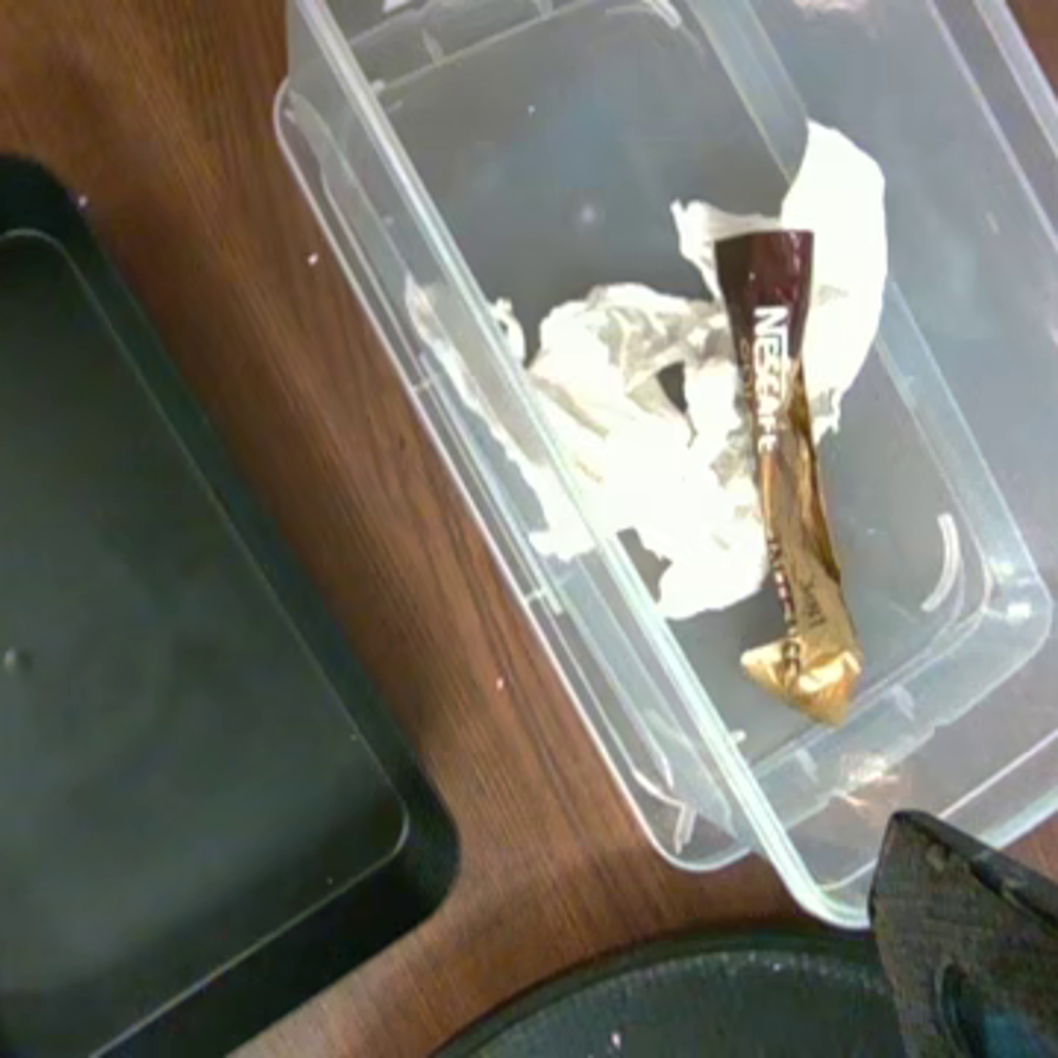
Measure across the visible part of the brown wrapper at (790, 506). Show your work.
Physical size ≈ 16.8 cm
Endpoints: (773, 232), (804, 710)
Size in the image = √((804 − 773)² + (710 − 232)²) = 479 px
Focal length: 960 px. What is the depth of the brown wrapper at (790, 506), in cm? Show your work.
Depth = focal length × physical size / size in the image = 960 × 16.8 / 479 = 33.7 cm
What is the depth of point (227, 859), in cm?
32.2
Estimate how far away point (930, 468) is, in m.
0.375
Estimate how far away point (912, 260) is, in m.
0.356
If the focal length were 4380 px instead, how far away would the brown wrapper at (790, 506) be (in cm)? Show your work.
Depth = focal length × physical size / size in the image = 4380 × 16.8 / 479 = 153.6 cm
